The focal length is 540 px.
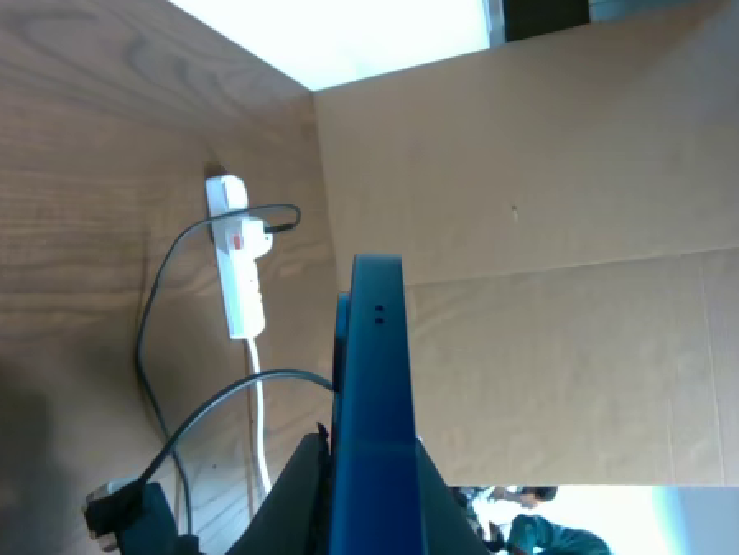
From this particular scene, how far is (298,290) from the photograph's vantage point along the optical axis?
905 mm

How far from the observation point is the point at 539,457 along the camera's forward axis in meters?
1.004

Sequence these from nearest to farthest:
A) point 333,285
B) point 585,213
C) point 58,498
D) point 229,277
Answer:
1. point 58,498
2. point 229,277
3. point 585,213
4. point 333,285

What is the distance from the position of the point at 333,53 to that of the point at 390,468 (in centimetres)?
90.9

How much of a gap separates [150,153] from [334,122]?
0.538 m

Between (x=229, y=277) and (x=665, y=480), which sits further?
(x=665, y=480)

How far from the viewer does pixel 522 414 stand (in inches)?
39.47

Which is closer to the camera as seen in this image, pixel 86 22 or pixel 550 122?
pixel 86 22

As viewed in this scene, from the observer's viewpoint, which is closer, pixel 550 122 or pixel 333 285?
pixel 550 122

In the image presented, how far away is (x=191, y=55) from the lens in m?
0.674

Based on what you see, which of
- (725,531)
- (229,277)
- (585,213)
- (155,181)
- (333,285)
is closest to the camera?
(155,181)

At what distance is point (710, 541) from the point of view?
319.5 centimetres

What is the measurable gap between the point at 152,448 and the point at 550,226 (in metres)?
0.725

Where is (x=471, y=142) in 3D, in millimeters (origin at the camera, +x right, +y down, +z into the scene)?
(185, -245, 969)

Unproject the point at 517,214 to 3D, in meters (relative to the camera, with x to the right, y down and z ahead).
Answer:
(0.265, -0.112, 0.958)

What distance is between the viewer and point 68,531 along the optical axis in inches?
16.59

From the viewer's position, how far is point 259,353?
75.1 centimetres

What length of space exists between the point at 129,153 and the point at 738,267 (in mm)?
901

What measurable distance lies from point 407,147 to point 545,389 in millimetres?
517

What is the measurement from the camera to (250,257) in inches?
26.45

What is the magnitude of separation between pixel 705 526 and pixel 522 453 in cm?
301.4

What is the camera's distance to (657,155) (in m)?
0.874

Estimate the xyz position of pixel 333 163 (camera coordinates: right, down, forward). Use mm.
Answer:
(-72, -226, 1062)
